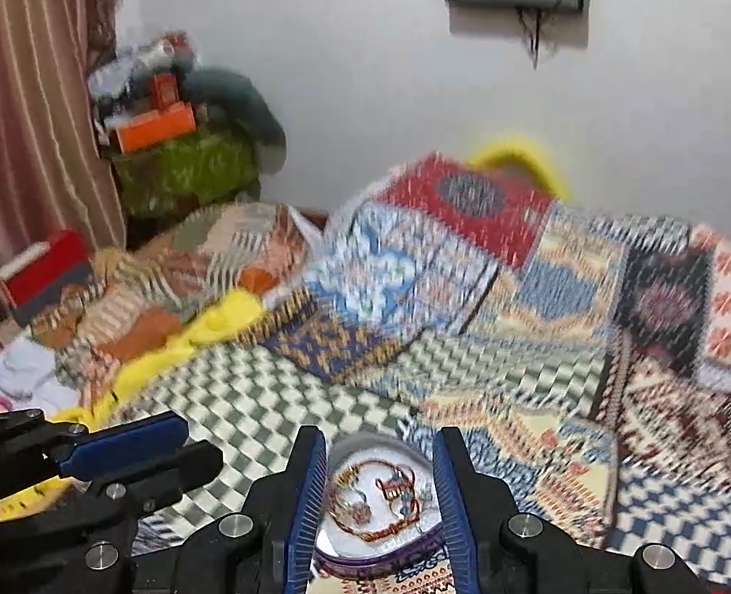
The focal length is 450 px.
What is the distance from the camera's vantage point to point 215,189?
1.607 meters

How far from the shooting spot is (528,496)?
0.283m

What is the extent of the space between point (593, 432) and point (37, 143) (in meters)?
1.967

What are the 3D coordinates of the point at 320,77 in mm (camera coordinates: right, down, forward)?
(-162, -803, 1487)

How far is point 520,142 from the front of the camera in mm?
1295

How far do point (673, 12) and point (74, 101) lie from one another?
2.105 metres

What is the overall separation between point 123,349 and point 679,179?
4.942 ft

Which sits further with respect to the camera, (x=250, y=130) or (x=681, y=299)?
(x=250, y=130)

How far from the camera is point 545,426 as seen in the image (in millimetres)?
336

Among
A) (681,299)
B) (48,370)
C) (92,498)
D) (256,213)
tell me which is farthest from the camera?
(256,213)

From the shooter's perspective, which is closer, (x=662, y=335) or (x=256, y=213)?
(x=662, y=335)

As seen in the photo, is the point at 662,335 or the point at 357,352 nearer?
the point at 357,352

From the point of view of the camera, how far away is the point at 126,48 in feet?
5.331

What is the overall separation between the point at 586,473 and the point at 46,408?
0.795m

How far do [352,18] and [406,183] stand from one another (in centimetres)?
97.7

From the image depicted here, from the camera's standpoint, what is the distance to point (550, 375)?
385 mm

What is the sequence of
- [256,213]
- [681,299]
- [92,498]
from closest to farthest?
[92,498], [681,299], [256,213]

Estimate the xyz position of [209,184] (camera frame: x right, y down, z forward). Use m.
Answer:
(-0.583, -0.427, 1.575)

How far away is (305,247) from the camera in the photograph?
1.046 metres

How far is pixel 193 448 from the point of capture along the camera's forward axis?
0.152 meters

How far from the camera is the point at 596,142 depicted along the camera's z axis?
1170mm

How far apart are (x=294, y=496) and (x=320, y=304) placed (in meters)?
0.444

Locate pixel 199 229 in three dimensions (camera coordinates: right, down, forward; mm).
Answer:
(-453, -189, 1158)
